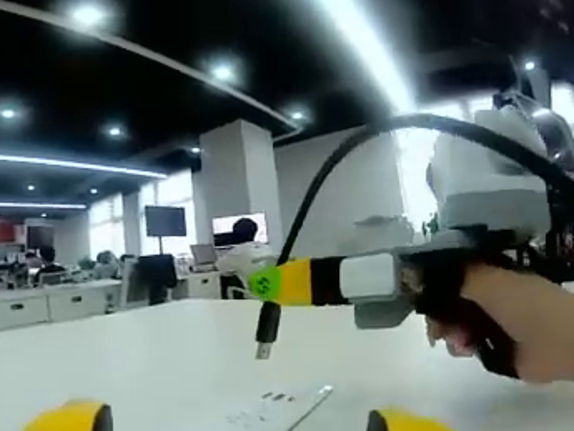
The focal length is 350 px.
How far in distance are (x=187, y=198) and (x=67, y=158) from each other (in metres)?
2.252

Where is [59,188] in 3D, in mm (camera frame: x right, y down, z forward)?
(-4041, -550, 5335)

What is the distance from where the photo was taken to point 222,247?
370.7 centimetres

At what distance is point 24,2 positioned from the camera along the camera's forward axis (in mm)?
1716

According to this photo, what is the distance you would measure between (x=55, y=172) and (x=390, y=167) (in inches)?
203.94

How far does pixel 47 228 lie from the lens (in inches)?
160.21

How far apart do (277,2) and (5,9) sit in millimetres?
2077

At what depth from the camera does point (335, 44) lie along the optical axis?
3215 millimetres

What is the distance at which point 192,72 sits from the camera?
3.010 meters

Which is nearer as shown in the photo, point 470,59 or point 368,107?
point 470,59

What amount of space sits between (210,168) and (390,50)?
2.651 metres

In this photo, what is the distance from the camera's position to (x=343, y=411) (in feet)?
0.668

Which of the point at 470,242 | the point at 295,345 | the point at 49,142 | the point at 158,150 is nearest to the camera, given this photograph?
the point at 470,242

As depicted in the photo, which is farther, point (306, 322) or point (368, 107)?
point (368, 107)

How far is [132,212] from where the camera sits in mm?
5866

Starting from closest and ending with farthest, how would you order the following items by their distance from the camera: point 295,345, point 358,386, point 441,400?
point 441,400, point 358,386, point 295,345

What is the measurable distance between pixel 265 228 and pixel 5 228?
4628 mm

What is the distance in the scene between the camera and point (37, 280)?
320.0 centimetres

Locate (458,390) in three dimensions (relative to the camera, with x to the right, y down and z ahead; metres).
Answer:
(0.128, 0.120, 0.208)

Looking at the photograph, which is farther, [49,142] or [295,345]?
[49,142]

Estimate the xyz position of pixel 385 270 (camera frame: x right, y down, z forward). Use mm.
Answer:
(46, 25, 159)

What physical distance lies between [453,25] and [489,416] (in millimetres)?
3673

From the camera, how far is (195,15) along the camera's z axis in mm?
2563
